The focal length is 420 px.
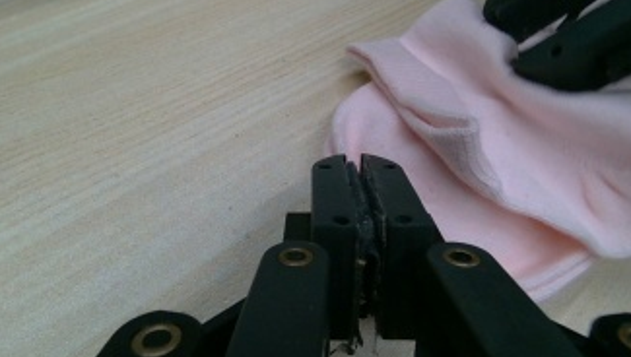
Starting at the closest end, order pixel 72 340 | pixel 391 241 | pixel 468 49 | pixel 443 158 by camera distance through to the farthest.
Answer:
pixel 391 241 → pixel 72 340 → pixel 443 158 → pixel 468 49

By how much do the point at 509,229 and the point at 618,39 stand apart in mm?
63

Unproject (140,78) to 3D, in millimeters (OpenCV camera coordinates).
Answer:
(-54, -31, 130)

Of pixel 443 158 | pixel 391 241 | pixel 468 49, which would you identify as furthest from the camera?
pixel 468 49

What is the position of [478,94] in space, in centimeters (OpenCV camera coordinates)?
(5.2, -2.7, 13.4)

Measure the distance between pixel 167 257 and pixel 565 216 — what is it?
0.101 meters

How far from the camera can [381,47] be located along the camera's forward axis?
5.60 inches

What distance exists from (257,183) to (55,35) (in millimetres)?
83

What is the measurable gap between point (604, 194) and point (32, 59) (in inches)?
6.60

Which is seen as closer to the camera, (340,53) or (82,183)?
(82,183)

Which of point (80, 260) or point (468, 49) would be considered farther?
point (468, 49)

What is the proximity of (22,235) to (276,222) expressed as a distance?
6.1 cm

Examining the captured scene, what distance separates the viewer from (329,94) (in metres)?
0.141

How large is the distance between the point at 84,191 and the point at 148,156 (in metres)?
0.018

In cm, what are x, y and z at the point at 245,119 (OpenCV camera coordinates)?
(-2.1, -1.8, 13.0)

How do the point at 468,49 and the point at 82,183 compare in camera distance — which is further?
the point at 468,49

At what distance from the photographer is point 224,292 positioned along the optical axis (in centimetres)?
10.2

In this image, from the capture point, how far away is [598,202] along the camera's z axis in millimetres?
109

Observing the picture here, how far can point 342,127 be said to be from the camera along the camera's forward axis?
119 mm

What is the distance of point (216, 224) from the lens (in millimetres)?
111

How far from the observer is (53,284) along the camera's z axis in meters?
0.096

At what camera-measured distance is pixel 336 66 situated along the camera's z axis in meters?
0.148

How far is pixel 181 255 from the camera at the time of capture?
4.13 inches
